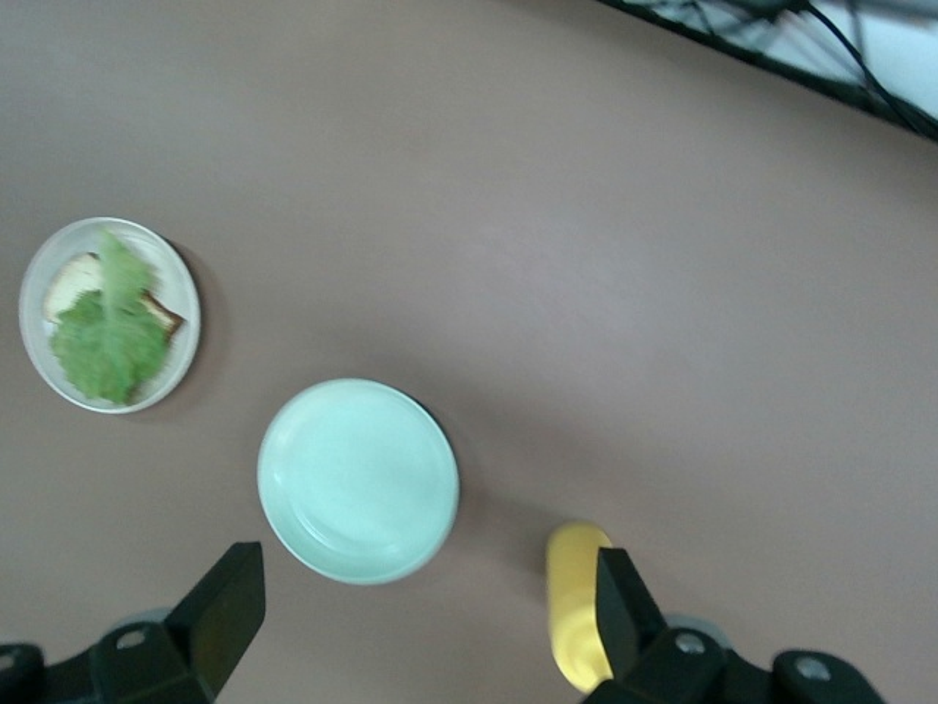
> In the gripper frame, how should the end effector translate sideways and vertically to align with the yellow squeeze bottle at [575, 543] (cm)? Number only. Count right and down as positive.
(10.4, 14.3)
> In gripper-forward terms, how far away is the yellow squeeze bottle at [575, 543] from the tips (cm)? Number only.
31.7
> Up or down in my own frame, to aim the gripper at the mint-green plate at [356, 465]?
down
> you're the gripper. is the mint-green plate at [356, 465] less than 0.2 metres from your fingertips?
no
